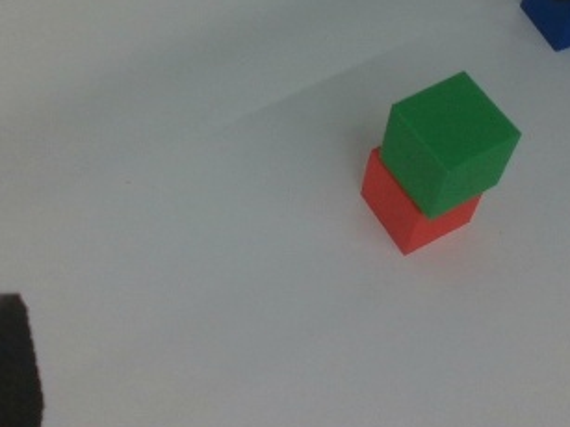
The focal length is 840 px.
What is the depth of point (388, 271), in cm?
48.9
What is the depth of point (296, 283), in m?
0.479
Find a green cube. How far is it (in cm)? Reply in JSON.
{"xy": [453, 138], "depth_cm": 43.0}
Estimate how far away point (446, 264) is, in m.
0.495
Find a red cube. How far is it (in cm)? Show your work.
Location: (409, 203)
Endpoints: (361, 186), (454, 230)
Span in pixels = √((454 − 361)² + (230 − 186)²) = 103 px
Real span ≈ 6.1 cm
Distance = focal length × real span ÷ span in pixels = 840 × 6.1 ÷ 103 = 49.7 cm
